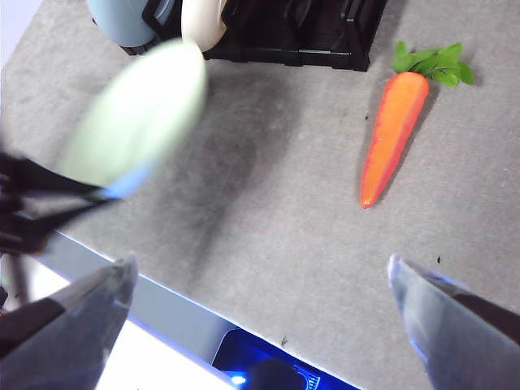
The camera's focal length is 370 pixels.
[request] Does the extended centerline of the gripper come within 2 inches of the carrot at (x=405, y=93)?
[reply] no
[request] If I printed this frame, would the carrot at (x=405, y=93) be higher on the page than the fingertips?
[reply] yes
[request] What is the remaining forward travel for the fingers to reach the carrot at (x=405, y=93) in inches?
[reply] 9.7
